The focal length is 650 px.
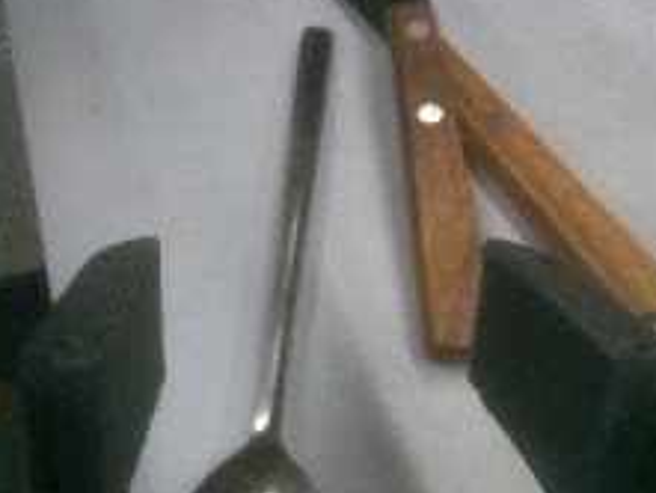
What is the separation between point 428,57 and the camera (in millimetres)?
174

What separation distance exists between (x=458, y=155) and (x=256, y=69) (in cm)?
7.2

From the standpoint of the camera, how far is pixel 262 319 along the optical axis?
15.6 centimetres

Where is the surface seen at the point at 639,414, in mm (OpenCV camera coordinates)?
(33, 18, 72)

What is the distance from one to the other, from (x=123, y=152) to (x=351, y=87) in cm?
7.0

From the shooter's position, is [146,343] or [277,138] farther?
[277,138]

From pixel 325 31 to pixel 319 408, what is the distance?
11.7 centimetres

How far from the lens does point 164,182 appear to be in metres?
0.176

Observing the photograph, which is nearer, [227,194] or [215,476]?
[215,476]

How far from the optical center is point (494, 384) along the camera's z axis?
95mm

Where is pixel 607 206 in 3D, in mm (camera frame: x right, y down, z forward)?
(70, -10, 172)

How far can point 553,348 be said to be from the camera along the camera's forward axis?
8.1cm

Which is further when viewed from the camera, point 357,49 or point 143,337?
point 357,49

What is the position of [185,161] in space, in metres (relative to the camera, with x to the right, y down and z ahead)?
(-0.040, -0.024, 0.179)

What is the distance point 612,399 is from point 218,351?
0.321 ft

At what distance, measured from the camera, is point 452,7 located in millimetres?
211

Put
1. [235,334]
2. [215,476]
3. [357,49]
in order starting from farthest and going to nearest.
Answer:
[357,49], [235,334], [215,476]

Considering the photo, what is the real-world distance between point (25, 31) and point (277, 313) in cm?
13.7

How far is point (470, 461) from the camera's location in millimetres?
139

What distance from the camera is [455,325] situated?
0.471ft

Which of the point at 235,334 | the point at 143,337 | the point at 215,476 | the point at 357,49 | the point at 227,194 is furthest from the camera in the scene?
the point at 357,49

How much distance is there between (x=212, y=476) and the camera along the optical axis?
0.430ft

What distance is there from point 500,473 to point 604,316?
0.071m
